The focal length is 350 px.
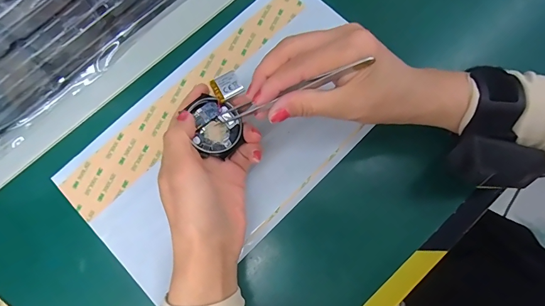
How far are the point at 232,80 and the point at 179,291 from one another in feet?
0.518

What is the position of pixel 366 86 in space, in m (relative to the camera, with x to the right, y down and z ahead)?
(0.061, -0.043, 0.227)

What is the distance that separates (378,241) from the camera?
1.094 feet

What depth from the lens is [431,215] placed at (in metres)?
0.309

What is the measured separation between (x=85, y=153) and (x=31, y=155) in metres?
0.049

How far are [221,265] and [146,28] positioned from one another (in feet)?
0.782

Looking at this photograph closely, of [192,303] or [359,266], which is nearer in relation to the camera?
[192,303]

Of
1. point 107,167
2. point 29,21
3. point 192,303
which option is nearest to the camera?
point 192,303

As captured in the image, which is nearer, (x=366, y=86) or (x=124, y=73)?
(x=366, y=86)

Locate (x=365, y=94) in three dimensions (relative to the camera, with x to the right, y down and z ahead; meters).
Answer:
(0.061, -0.038, 0.230)

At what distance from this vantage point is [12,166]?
31.7cm

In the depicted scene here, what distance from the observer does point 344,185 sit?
13.50 inches

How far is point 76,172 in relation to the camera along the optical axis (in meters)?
0.314

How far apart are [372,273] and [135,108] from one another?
270 millimetres

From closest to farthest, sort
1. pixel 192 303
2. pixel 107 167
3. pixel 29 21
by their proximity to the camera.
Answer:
pixel 192 303
pixel 29 21
pixel 107 167

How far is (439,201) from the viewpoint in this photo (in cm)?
30.3

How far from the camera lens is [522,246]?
41.4 centimetres

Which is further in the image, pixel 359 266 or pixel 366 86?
pixel 359 266

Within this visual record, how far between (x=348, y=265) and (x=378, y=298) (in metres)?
0.057

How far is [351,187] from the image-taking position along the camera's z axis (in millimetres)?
341

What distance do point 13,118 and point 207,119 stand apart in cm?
19.5

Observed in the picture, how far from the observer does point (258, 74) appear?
0.249m

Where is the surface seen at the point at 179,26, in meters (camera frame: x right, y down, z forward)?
(-0.091, -0.125, 0.346)
